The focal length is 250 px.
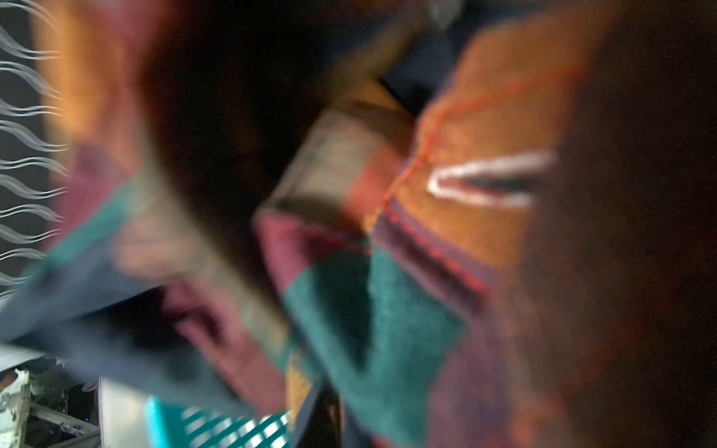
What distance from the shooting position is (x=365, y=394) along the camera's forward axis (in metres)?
0.06

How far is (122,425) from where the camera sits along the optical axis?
505 millimetres

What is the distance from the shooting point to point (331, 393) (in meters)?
0.07

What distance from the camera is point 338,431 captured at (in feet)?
0.20

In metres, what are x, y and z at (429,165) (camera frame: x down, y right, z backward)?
(-0.011, 0.017, -0.054)

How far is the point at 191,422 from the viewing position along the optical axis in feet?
0.56

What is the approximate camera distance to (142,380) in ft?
0.37

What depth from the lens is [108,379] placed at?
0.372 feet

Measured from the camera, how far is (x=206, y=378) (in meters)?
0.12

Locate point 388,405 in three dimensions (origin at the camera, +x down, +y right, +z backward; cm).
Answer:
(4.2, 1.0, -6.1)

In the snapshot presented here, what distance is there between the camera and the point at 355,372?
0.07 metres

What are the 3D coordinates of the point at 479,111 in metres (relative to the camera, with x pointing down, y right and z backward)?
(-0.020, 0.025, -0.049)
